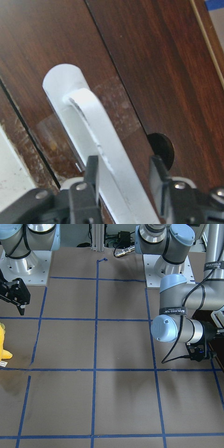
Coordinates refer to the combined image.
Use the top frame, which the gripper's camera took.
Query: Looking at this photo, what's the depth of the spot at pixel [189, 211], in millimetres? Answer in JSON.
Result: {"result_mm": 82}
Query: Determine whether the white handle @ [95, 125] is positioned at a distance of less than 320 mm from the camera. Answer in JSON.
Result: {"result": true}
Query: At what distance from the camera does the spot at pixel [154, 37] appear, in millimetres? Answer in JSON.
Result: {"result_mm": 186}
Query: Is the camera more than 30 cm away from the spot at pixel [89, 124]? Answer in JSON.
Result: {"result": false}
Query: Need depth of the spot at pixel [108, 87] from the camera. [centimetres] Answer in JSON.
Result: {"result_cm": 17.0}
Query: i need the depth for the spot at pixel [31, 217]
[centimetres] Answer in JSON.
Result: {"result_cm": 9.1}
